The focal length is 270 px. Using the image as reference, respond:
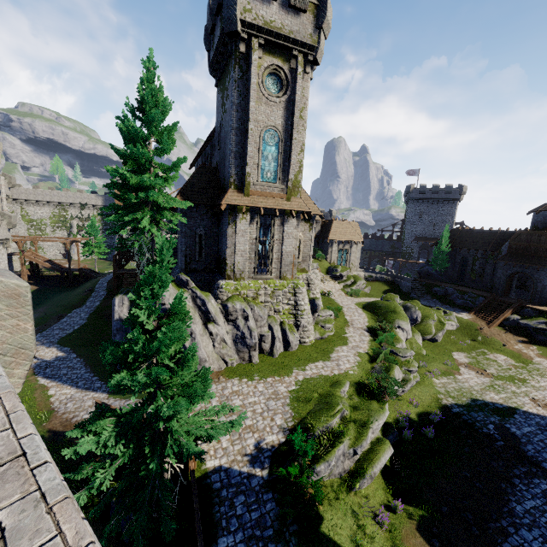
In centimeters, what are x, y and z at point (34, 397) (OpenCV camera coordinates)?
(-1609, 838, 1842)

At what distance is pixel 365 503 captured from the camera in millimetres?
11914

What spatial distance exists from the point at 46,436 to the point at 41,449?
18833 millimetres

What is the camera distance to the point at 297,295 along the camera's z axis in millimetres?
22312

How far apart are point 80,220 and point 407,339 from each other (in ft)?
248

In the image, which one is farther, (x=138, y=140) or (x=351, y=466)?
(x=138, y=140)

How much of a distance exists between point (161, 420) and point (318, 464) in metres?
7.24

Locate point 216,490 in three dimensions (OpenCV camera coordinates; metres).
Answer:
(-2.35, 8.96, 11.30)

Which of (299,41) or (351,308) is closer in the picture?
(299,41)

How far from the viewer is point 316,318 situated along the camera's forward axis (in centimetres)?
2547

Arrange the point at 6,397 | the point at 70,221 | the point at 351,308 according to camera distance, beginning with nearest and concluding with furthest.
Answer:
the point at 6,397 < the point at 351,308 < the point at 70,221

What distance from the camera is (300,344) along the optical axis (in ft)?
73.4

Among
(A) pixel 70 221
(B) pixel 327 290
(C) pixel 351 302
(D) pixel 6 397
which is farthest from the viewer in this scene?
(A) pixel 70 221

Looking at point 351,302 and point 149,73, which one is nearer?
point 149,73

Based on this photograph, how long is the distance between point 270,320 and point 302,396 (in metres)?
6.61

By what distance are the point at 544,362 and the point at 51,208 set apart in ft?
300

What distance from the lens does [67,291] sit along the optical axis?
42000 mm

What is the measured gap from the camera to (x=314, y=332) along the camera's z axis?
2364cm

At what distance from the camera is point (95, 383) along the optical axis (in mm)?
20594

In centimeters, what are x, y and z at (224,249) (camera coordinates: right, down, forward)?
(-376, -180, 2092)

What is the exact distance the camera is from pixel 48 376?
2109 cm

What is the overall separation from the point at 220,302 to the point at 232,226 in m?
5.70

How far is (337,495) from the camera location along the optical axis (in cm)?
1148
